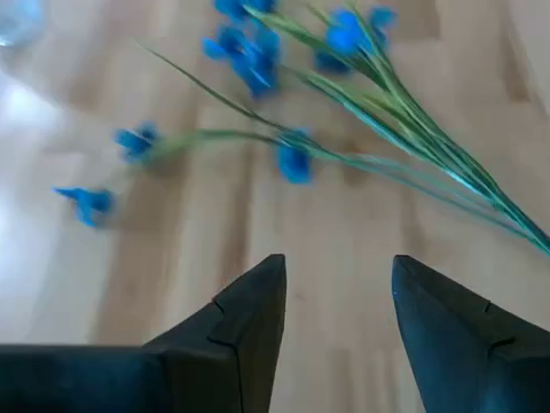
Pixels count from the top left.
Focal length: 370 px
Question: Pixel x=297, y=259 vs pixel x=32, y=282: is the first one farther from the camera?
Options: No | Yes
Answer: No

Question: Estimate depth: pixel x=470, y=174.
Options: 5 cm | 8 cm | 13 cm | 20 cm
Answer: 20 cm

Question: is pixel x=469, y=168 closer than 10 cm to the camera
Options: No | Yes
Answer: No

